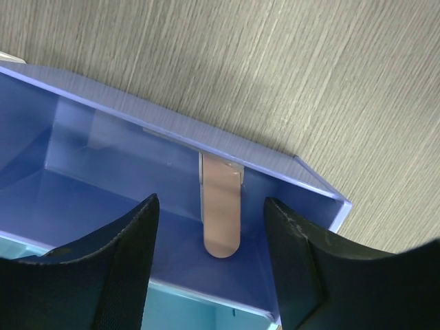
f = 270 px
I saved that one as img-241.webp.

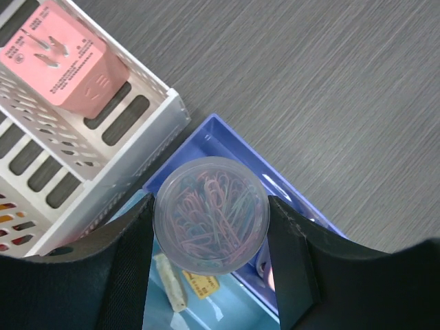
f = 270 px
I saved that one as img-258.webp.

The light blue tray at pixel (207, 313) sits 26 centimeters from the camera.
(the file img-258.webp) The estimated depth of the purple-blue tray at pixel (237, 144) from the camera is 21 centimeters.
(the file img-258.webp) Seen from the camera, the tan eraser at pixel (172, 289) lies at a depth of 23 centimeters.
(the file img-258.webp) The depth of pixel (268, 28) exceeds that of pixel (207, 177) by 13 centimeters.
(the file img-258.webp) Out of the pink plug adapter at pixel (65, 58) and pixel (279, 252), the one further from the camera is the pink plug adapter at pixel (65, 58).
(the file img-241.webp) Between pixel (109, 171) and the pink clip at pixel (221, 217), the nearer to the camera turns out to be the pink clip at pixel (221, 217).
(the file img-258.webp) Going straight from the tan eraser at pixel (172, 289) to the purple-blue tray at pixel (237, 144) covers 14 centimeters.
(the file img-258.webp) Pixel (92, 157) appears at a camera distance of 22 centimeters.
